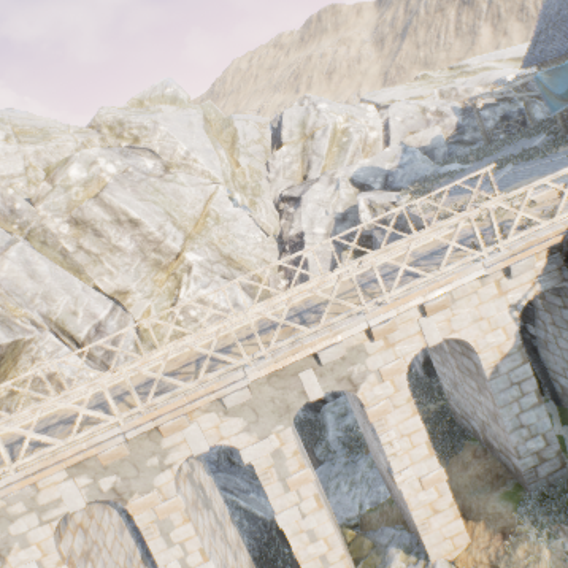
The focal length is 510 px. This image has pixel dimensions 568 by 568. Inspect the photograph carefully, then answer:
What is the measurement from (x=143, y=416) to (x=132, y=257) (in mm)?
16486

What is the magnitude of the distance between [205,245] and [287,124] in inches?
448

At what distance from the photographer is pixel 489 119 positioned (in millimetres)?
31445

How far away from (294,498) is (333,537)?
4.74 feet

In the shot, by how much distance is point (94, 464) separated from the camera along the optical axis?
1177 cm

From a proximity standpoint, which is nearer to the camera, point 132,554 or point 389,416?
point 389,416

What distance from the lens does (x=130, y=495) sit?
39.5 ft

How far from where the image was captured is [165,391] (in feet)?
41.3

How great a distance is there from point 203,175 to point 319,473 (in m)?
18.0

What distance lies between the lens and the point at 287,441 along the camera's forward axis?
1235 cm

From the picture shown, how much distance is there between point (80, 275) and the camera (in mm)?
25288

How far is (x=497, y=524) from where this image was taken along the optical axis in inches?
528

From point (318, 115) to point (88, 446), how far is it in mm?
26999

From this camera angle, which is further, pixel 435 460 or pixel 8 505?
pixel 435 460

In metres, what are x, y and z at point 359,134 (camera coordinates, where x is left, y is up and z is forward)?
(-4.76, 9.72, 32.01)

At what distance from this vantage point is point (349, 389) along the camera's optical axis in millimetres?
12326

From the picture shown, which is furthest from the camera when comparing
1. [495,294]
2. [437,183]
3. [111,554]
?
[437,183]

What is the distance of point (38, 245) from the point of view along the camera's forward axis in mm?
24748

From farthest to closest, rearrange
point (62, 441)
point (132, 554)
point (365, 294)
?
point (132, 554) > point (365, 294) > point (62, 441)

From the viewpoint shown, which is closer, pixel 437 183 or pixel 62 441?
pixel 62 441

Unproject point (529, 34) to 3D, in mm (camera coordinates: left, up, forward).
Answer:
(-34393, 35473, 70320)

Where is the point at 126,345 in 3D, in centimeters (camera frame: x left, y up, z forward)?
(755, -279, 2413)

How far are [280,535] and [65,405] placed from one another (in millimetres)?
10749
